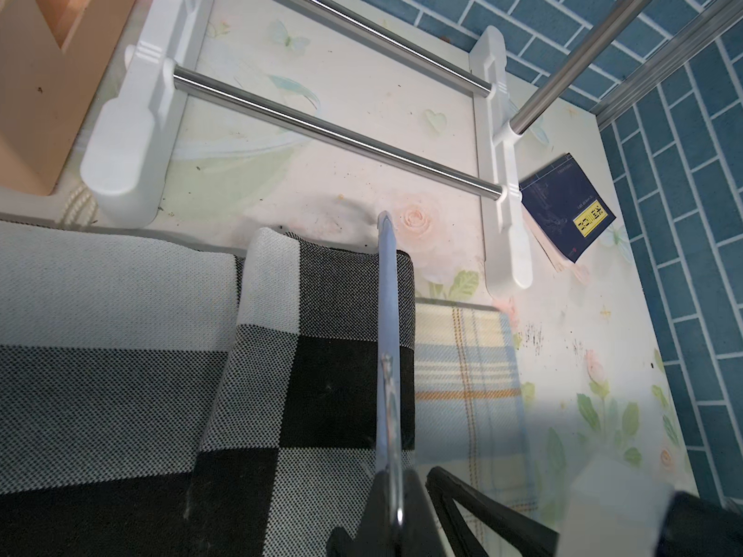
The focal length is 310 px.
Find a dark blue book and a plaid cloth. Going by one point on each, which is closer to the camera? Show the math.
Dark blue book: pixel (566, 205), depth ≈ 48.4 cm
Plaid cloth: pixel (170, 414), depth ≈ 20.4 cm
Comparison: 20.4 < 48.4
Closer: plaid cloth
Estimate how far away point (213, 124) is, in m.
0.289
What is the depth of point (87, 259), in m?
0.210
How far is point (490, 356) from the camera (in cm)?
33.0
